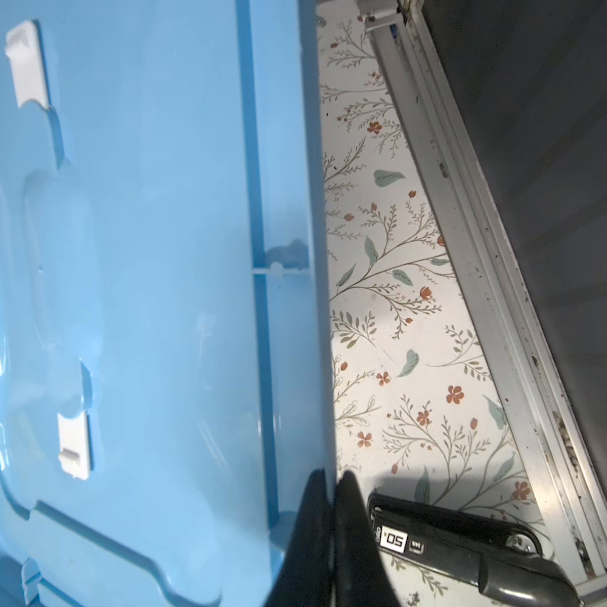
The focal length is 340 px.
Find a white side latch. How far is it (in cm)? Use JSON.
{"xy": [73, 428], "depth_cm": 13.5}
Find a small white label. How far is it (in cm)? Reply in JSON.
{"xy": [393, 538], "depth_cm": 26.5}
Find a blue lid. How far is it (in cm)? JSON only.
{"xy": [110, 226], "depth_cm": 11.6}
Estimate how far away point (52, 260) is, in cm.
13.2
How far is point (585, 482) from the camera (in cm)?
33.9
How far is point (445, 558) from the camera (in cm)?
25.3
